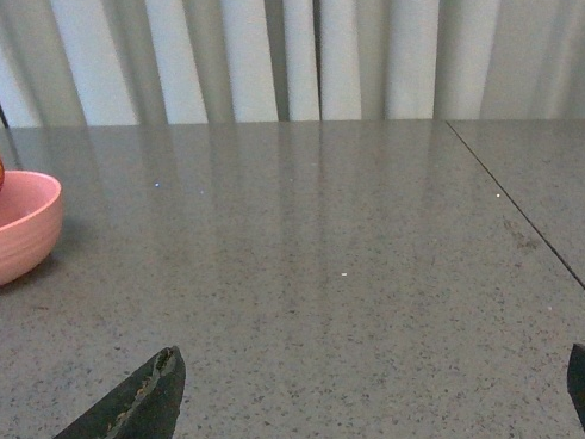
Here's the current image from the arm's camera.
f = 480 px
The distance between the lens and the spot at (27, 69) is 70.6 centimeters.
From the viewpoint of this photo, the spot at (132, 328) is 29.4 centimeters away.
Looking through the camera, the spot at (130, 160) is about 58.1 centimeters away.
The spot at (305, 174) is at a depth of 51.6 centimeters.
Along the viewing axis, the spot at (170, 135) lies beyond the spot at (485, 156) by 10.7 centimeters.
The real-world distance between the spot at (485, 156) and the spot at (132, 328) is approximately 44.0 centimeters.
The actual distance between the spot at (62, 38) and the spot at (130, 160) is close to 22.6 centimeters.
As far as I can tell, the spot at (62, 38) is 67.1 centimeters from the camera.
